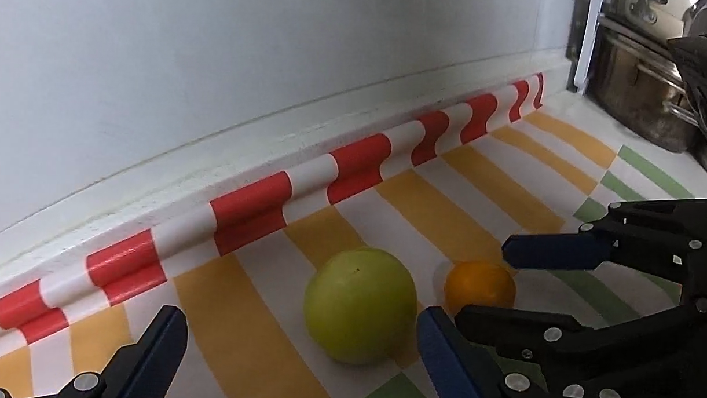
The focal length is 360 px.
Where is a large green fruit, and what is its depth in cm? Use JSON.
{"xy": [359, 305], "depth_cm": 13.0}
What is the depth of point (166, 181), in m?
0.178
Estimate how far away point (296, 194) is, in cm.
19.9
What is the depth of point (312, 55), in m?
0.186
